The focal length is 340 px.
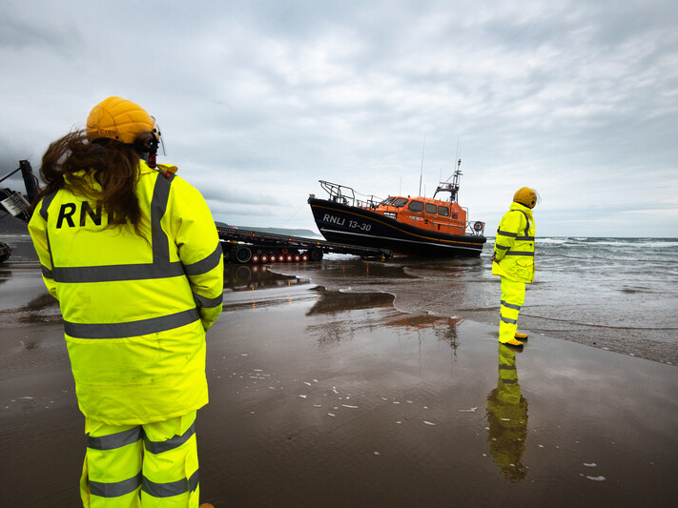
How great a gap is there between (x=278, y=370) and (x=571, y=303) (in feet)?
19.3

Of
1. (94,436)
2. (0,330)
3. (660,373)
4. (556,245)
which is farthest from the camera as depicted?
(556,245)

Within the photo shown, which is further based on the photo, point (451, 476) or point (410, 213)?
point (410, 213)

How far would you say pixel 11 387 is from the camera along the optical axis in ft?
8.49

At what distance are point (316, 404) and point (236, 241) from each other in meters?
10.2

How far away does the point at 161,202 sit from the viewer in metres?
1.16

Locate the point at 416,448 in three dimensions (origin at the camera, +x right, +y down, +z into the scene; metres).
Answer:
(0.45, 1.13, 1.99)

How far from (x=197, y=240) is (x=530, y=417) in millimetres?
2447

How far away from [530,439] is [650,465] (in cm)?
57

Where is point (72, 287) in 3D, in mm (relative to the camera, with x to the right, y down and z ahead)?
(-930, 117, 1154)

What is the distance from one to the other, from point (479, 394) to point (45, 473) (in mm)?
2775

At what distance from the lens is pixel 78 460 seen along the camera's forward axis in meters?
1.79

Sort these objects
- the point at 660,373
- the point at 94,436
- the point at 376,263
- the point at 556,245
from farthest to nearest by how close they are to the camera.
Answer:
1. the point at 556,245
2. the point at 376,263
3. the point at 660,373
4. the point at 94,436

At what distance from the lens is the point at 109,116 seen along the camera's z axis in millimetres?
1250

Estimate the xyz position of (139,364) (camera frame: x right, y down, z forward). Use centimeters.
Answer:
(-70, 39, 117)

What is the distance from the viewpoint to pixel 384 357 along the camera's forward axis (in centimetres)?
340

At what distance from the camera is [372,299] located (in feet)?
20.8

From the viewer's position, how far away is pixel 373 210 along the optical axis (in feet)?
52.8

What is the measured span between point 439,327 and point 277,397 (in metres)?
2.64

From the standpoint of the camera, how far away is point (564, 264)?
1548 cm

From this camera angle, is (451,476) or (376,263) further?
(376,263)

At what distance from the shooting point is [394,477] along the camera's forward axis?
5.78 feet

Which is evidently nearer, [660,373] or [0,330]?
[660,373]
